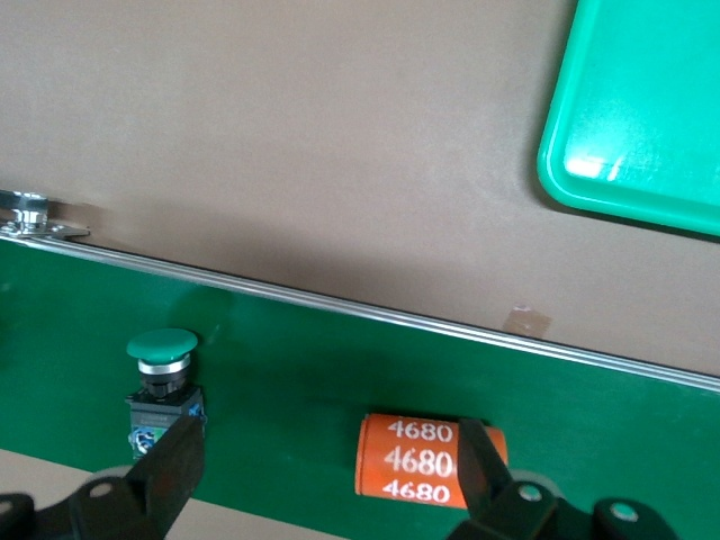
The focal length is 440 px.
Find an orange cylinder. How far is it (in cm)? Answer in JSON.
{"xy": [422, 457], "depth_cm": 23.8}
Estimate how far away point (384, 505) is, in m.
0.28
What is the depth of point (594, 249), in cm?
30.5
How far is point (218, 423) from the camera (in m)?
0.28
